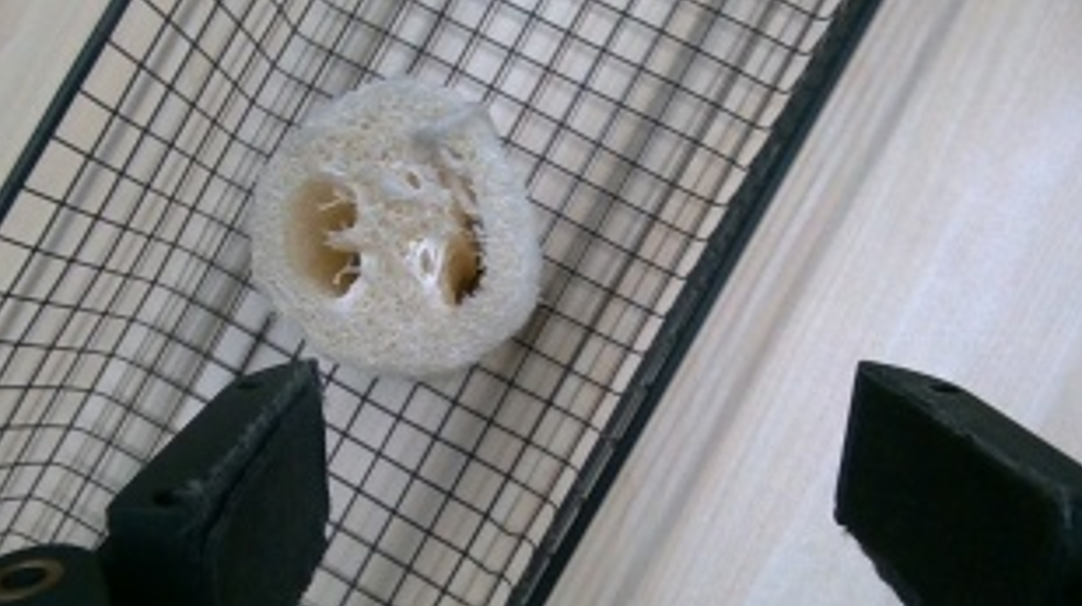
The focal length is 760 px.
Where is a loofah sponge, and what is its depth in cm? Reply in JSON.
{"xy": [397, 257], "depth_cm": 15.7}
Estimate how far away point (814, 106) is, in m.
0.152
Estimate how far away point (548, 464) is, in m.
0.232
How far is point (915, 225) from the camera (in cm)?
22.8
